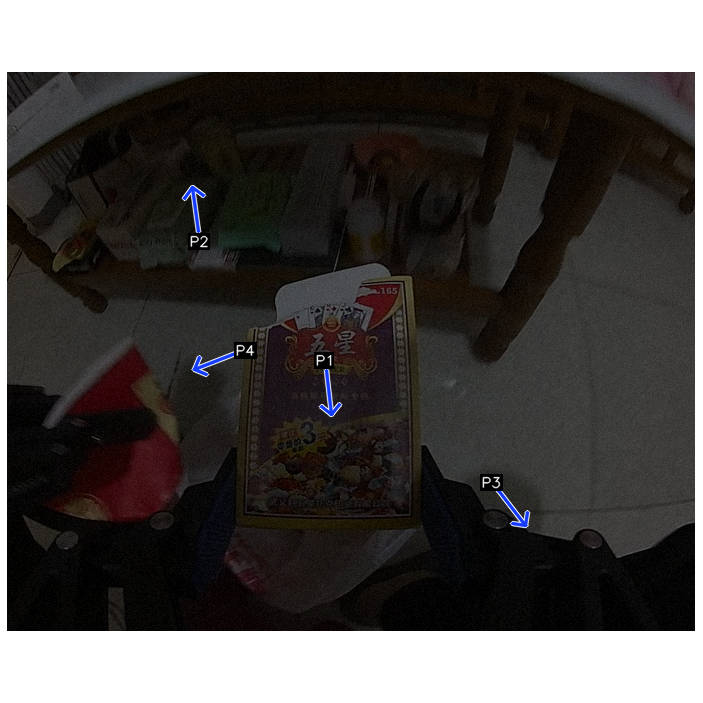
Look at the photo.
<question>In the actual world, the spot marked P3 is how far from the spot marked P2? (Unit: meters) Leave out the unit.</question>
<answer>0.793</answer>
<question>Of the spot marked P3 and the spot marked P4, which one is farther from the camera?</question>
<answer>spot marked P4</answer>
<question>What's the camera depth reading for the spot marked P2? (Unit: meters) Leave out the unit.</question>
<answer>0.486</answer>
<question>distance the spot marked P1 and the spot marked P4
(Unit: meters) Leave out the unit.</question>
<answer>0.602</answer>
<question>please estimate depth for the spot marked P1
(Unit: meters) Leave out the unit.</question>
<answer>0.104</answer>
